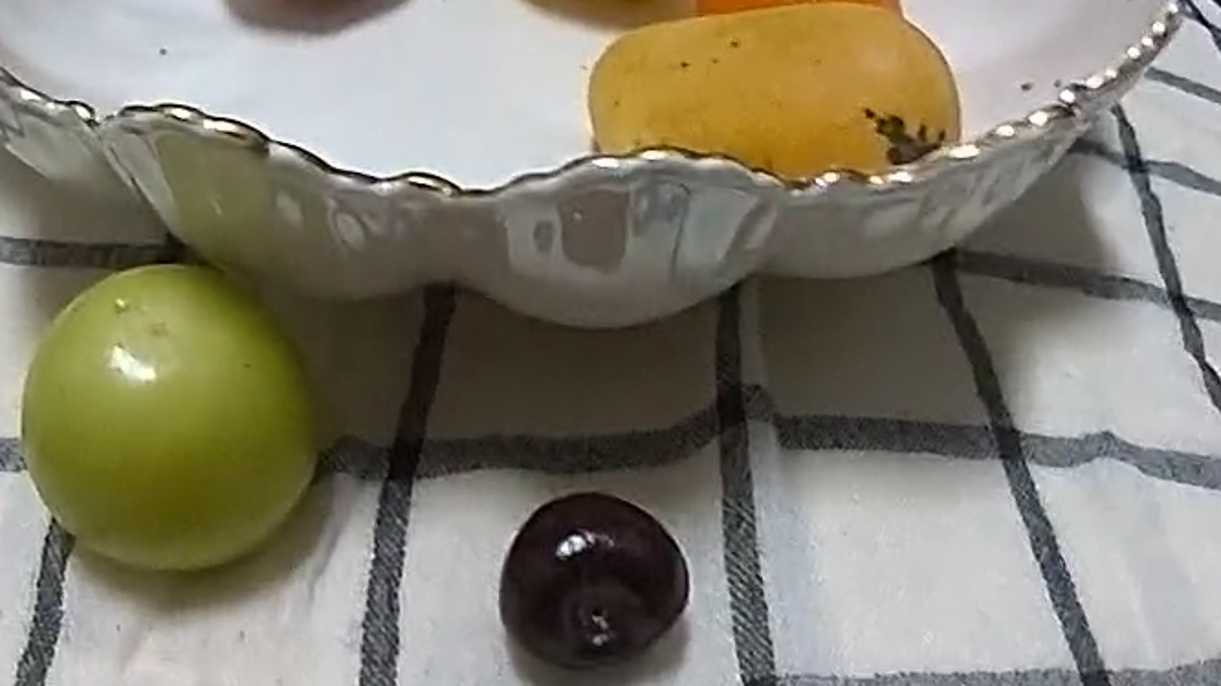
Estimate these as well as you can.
If this photo were printed on thin paper, held up to a light and viewed from the back, on which side would the green apple at pixel <171, 439> be: left or right?
right

Suppose a calibration error shifted a marker from the cherry at pixel <593, 586> to the green apple at pixel <171, 439>. In which direction is the shift, left or right?
left

If objects were handed over in order from the top of the image to the bottom, which of the green apple at pixel <171, 439> or the cherry at pixel <593, 586> would be handed over last?
the cherry

